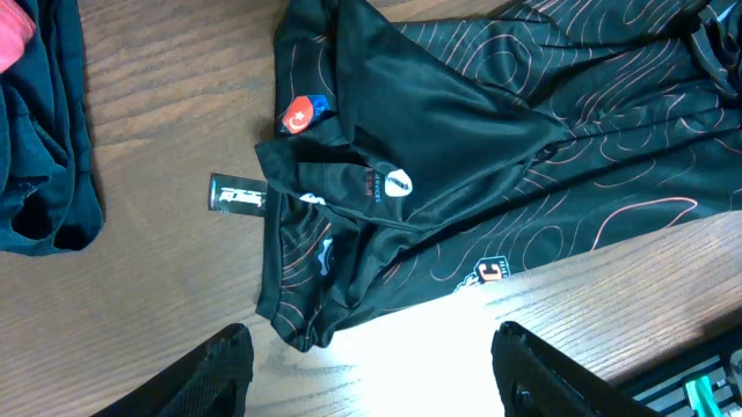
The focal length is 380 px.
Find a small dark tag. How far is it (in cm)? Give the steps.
Pixel: (235, 192)
Endpoints: (210, 192), (264, 198)
Size in the image = √((264 - 210)² + (198 - 192)²) = 54 px
Physical size ≈ 4.4 cm
Depth = focal length × physical size / size in the image = 380 × 4.4 / 54 = 31.0 cm
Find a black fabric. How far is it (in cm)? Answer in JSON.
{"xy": [547, 110], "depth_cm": 31.6}
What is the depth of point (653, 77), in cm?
32.2
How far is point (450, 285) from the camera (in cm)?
32.5
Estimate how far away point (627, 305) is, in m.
0.353
